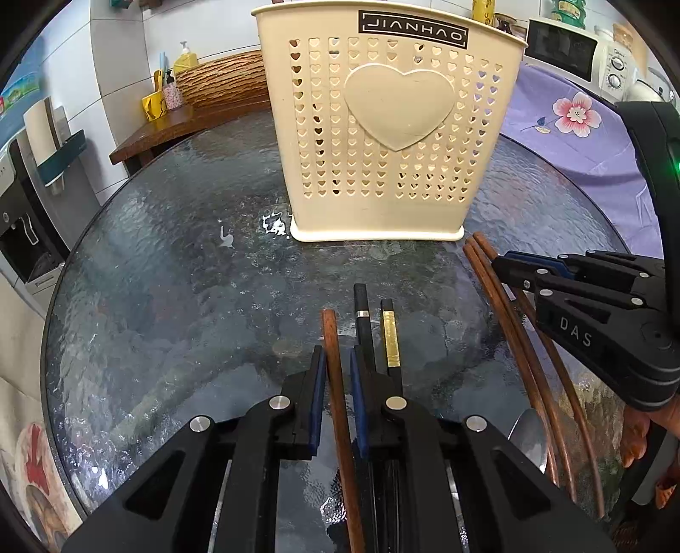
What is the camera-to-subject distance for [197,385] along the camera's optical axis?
122 millimetres

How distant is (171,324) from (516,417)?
21.8cm

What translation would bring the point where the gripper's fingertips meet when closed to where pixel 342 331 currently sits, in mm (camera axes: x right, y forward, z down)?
(2, 14, -10)

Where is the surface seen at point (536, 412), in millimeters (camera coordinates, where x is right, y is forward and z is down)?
(113, 105, 73)

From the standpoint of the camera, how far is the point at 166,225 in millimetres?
210

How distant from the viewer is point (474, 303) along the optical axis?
15.4 cm

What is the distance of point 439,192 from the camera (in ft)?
0.503

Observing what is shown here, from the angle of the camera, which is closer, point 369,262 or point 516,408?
point 516,408

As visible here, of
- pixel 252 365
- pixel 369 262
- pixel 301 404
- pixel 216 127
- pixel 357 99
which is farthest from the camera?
pixel 216 127

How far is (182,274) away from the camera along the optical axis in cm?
17.1

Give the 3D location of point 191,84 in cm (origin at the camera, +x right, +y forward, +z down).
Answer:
(-39.2, 45.0, -53.5)

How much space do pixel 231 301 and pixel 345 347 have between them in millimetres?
78

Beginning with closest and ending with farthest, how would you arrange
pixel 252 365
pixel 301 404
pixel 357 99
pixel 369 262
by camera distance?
pixel 301 404
pixel 357 99
pixel 252 365
pixel 369 262

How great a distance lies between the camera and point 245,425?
0.216ft

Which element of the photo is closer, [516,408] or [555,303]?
[555,303]

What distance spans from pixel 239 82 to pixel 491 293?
0.712 meters

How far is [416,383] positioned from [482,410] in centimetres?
4.1

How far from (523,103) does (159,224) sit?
0.966m

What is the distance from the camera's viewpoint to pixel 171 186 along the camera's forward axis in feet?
0.858

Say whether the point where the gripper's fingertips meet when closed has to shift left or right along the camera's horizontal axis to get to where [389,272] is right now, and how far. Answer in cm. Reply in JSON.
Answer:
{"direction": "right", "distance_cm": 3.3}

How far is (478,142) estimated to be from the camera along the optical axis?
12.3cm

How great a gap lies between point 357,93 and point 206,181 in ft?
0.744

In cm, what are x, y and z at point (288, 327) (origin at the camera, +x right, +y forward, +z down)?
(-2.9, 14.5, 2.4)

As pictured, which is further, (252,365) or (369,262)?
(369,262)

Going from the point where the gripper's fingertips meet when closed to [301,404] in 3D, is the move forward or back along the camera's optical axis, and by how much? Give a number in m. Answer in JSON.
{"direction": "back", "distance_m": 0.051}

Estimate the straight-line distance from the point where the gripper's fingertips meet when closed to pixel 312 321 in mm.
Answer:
27

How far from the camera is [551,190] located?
26.5cm
